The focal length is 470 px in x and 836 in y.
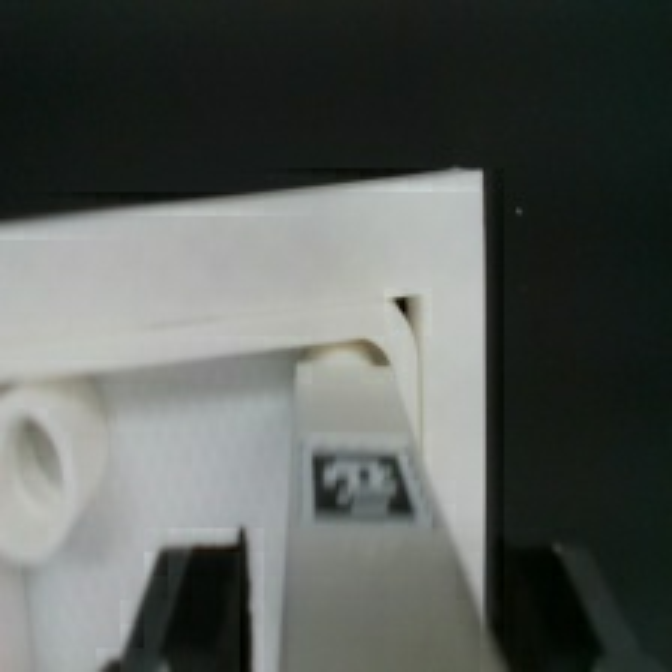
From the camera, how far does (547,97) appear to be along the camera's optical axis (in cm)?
17.3

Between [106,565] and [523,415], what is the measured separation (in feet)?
0.537

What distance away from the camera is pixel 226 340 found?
148mm

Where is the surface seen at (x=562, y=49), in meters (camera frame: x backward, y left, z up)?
(-0.171, -0.080, 0.057)

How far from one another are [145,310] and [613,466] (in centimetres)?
17.7

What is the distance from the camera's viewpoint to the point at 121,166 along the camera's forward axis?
0.550 ft

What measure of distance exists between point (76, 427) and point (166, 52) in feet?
0.251

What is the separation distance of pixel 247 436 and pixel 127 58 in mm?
86

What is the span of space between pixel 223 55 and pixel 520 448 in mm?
139

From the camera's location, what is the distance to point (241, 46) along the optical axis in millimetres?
165

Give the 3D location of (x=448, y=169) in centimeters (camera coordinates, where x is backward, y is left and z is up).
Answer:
(-17.4, -3.9, 3.3)

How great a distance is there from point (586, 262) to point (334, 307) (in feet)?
0.329

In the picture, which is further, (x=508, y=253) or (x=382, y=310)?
(x=508, y=253)

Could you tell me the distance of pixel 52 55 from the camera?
0.162 meters

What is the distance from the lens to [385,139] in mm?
171

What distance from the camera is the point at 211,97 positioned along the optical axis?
16.6cm

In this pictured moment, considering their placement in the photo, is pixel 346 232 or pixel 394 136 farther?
pixel 394 136

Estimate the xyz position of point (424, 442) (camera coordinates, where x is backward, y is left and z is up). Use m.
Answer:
(-0.156, -0.028, -0.021)

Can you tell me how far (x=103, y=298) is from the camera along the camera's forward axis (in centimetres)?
14.5

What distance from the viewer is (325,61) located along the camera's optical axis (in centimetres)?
16.7

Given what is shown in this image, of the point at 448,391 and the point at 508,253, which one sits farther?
the point at 508,253
